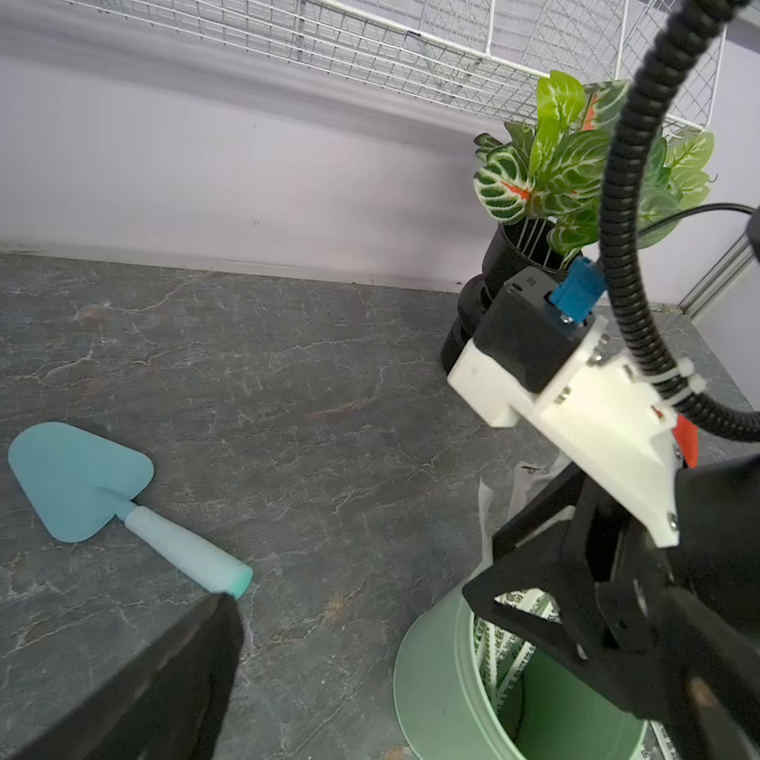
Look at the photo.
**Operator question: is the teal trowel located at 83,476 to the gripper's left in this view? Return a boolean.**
True

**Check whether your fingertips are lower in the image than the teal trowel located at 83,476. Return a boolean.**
True.

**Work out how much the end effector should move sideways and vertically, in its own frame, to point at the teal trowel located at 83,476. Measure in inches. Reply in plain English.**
Aligning the claw with the teal trowel located at 83,476 in the end effector's frame takes 10.7 inches to the left and 5.0 inches down.

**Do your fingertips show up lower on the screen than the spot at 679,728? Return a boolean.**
False.

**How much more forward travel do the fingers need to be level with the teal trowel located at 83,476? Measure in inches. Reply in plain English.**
To be level with the teal trowel located at 83,476, the gripper must still advance 7.8 inches.

